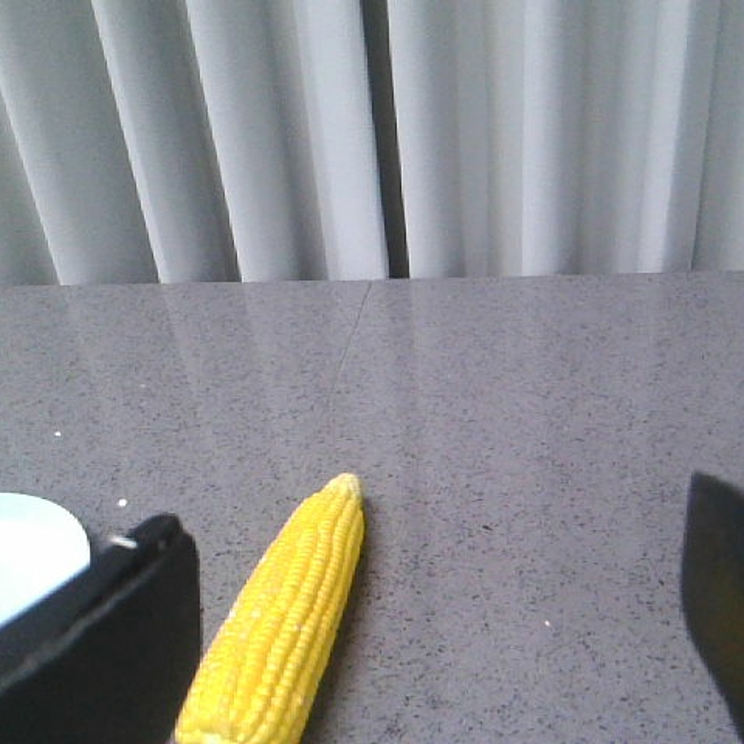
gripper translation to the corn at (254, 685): 76 mm left, 165 mm down, 147 mm forward
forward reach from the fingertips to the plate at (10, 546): 287 mm
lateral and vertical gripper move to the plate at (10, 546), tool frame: 254 mm left, 195 mm down
